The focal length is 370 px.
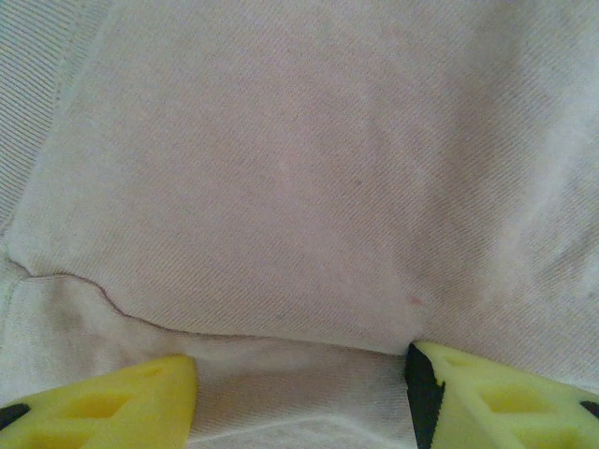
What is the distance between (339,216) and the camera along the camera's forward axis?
80 mm

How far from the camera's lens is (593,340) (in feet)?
0.273

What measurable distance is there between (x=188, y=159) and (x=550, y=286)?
85 mm

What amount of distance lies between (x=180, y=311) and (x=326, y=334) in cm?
3.5

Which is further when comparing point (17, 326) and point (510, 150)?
point (17, 326)

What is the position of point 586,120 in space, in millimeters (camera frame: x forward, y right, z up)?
(72, 58, 21)

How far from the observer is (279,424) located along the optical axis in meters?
0.096

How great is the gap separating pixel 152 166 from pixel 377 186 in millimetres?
49

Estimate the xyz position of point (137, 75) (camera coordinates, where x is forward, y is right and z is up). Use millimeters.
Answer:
(75, -32, 31)

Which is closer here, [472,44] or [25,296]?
[472,44]

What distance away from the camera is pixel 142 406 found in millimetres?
66

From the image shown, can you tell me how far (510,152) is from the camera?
0.073 m

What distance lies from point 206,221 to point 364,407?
6.3 centimetres

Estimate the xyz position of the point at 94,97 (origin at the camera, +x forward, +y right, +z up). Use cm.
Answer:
(7.7, -4.2, 2.7)

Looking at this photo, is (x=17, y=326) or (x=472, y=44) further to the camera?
(x=17, y=326)

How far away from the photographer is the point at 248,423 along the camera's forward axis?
93 millimetres

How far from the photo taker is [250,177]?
0.079 m

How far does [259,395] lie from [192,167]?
2.31 inches

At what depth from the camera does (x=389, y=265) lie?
8.2 centimetres

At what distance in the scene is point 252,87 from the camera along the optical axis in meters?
0.076
